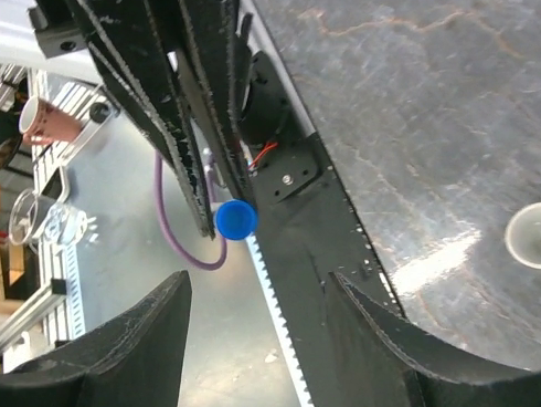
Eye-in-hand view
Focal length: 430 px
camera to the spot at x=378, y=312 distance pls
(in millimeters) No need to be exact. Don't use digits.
One hundred three millimetres
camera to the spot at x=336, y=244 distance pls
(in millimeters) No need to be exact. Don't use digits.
Four hundred twenty-two millimetres
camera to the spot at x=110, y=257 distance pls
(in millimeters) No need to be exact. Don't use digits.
Six hundred fifty-six millimetres
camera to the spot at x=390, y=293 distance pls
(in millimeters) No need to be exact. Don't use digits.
Three hundred seventy-eight millimetres
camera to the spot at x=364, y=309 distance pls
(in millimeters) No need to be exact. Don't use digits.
One hundred five millimetres
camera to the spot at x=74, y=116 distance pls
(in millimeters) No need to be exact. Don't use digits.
Eight hundred forty-four millimetres
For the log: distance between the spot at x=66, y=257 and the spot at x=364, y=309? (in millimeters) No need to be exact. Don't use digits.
Seven hundred thirty-eight millimetres
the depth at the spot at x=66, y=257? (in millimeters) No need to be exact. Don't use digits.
Seven hundred thirty-six millimetres
